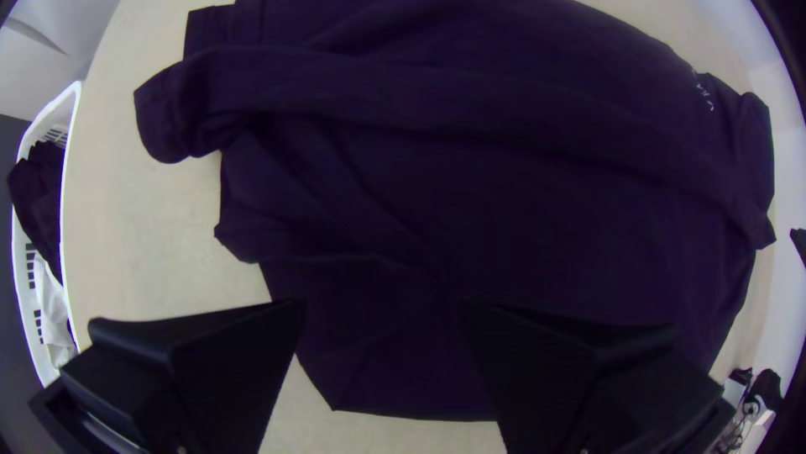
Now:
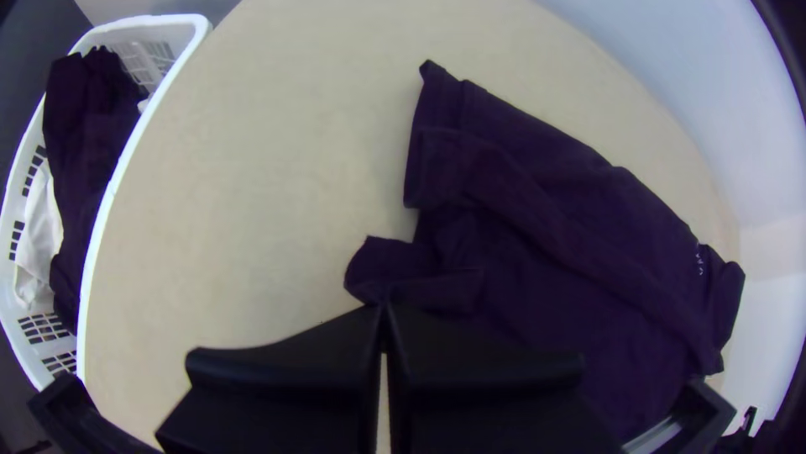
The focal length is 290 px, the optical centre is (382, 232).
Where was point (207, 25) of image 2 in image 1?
[81, 84]
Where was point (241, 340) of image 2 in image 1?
hidden
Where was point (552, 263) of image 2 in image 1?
[390, 137]
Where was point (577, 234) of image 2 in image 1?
[414, 81]
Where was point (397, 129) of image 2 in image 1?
hidden
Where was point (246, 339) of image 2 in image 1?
hidden
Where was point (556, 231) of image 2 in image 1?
[361, 91]
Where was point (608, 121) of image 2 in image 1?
out of view
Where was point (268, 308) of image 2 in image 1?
[147, 294]
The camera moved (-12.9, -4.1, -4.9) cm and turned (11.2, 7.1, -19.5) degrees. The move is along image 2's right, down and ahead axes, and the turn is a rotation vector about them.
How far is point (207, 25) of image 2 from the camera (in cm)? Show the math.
Same point in image 1: (81, 84)
Lens distortion: too large to triangulate
Depth by eye ≈ 21.6 cm
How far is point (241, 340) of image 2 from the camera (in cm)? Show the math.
Same point in image 1: hidden, so can't triangulate
Depth by eye ≈ 17.5 cm
